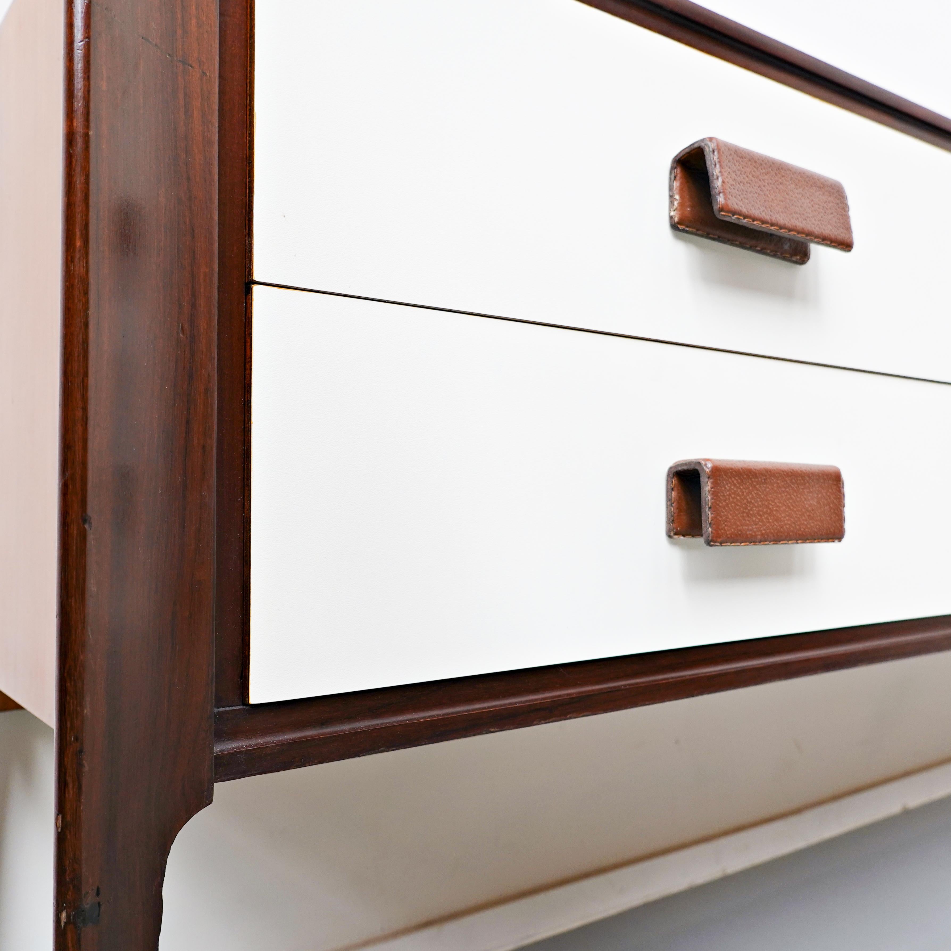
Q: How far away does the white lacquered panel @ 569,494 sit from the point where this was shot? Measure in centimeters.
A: 62.5cm
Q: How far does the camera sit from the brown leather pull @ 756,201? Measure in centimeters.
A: 66.4cm
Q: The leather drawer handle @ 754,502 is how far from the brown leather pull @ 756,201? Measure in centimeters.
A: 18.5cm
